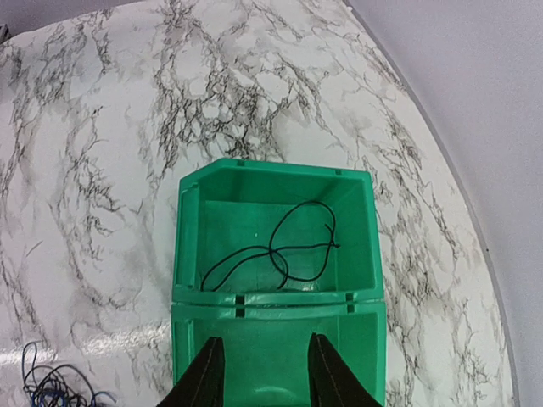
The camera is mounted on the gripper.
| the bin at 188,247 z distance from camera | 248 millimetres |
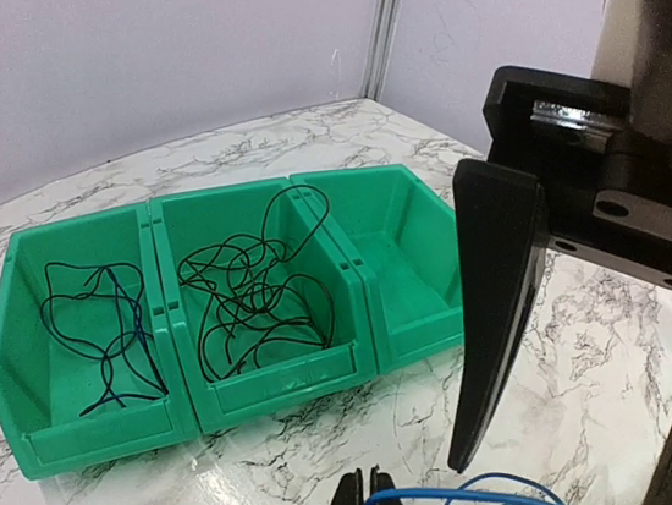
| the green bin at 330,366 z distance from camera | 254 millimetres |
